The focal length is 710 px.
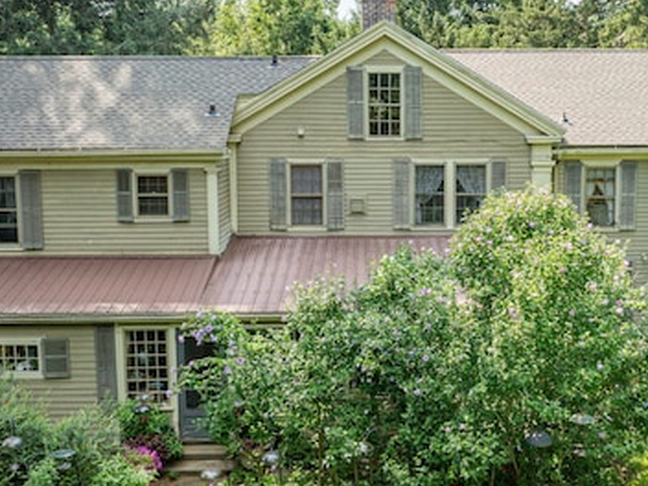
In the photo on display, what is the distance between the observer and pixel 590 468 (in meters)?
10.5

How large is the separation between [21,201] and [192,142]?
386 cm

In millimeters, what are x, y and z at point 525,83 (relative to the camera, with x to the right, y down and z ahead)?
(5418, -4284, 18367)

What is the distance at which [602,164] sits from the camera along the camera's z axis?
16206 millimetres

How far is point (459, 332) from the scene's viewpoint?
31.4 ft

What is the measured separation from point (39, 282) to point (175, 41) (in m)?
17.8

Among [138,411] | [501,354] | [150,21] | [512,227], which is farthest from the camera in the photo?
[150,21]

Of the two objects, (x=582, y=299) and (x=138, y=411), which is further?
(x=138, y=411)

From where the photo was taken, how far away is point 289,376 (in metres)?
10.3

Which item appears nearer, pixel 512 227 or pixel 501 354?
pixel 501 354

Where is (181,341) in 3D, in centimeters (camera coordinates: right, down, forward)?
(-266, 186, 1385)

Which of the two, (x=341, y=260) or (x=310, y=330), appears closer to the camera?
(x=310, y=330)

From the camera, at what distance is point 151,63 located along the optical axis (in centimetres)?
1856

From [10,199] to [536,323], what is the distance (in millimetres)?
11785

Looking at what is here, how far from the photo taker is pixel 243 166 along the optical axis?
16356 millimetres

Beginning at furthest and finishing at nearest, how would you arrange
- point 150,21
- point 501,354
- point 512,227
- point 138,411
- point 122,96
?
point 150,21 > point 122,96 > point 138,411 > point 512,227 > point 501,354

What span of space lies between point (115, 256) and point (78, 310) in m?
1.93

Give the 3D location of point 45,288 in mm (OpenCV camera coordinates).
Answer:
(-5472, 878, 14748)

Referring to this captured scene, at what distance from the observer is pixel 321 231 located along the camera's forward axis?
16.4 meters

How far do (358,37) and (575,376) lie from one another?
9204 millimetres

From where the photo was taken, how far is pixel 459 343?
9.37 m

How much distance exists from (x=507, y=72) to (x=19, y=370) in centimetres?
1376

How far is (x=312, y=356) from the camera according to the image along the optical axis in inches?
402
